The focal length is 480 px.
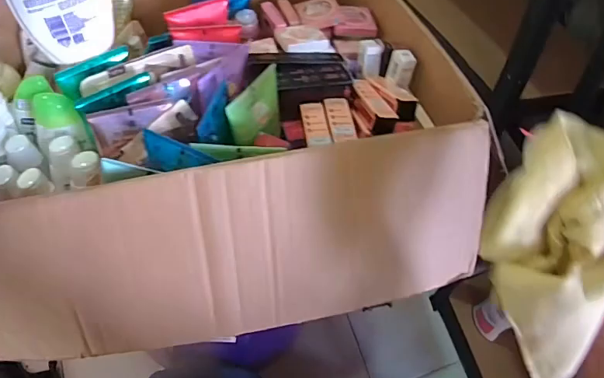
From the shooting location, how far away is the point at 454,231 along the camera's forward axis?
0.440 meters

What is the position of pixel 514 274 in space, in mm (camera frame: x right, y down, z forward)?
(134, 49, 272)

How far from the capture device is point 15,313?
13.33 inches

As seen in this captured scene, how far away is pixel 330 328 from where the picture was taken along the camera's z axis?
0.964 meters

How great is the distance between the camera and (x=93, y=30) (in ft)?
0.971

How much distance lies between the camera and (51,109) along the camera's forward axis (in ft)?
1.364

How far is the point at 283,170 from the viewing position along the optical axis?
36.7 cm

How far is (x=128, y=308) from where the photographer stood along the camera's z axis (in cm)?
36.6

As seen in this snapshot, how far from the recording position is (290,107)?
47.7 cm

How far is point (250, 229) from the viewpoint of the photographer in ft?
1.231
